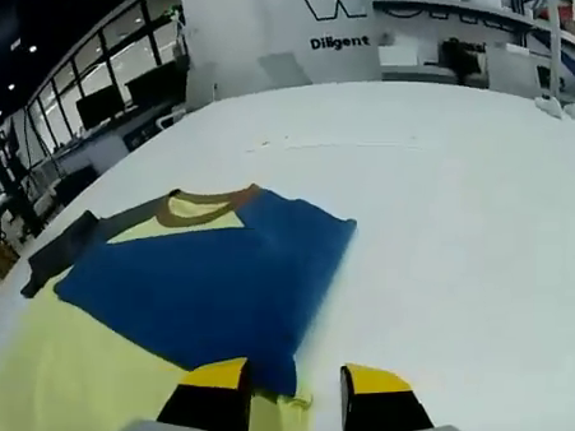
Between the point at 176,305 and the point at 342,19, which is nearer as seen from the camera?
the point at 176,305

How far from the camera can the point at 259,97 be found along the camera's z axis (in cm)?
86.2

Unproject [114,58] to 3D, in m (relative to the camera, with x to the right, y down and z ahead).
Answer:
(-2.617, -2.488, 2.951)

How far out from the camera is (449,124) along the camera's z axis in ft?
1.282

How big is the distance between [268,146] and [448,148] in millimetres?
269

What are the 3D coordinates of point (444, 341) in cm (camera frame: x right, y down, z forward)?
(8.9, 6.9, 12.1)

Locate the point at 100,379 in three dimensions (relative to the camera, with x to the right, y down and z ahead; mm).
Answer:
(-139, 115, 133)

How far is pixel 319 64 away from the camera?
2245 mm

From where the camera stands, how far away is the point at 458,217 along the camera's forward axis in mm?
201

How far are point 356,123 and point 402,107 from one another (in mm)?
147

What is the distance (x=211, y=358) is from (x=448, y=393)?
0.442ft

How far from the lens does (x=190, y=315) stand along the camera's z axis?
0.542ft

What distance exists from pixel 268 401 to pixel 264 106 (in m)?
0.713

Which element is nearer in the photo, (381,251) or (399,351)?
(399,351)

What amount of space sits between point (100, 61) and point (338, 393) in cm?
494.6

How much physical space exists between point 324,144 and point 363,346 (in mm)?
302

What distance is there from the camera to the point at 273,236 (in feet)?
0.715

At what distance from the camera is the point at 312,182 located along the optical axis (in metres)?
0.292

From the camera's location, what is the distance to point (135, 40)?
2.757 metres

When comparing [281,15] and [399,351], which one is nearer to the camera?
[399,351]

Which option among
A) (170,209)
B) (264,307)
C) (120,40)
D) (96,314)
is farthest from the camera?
(120,40)

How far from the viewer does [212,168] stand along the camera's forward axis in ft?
1.279

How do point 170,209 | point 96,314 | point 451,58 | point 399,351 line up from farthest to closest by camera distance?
1. point 451,58
2. point 170,209
3. point 96,314
4. point 399,351
